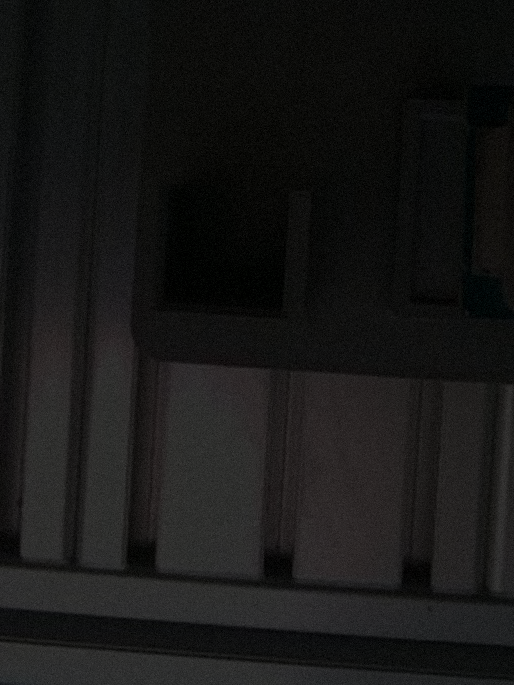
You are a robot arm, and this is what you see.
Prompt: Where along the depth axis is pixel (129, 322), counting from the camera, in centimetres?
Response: 23.6

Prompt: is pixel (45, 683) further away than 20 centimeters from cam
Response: yes

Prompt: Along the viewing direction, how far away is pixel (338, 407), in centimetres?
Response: 23.6

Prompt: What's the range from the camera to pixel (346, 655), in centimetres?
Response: 24.4

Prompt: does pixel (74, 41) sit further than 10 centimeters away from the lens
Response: yes

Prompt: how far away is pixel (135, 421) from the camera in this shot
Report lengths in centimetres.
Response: 23.9

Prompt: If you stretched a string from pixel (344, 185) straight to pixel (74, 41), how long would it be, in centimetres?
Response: 9.0

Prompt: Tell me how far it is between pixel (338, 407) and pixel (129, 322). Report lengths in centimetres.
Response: 6.5

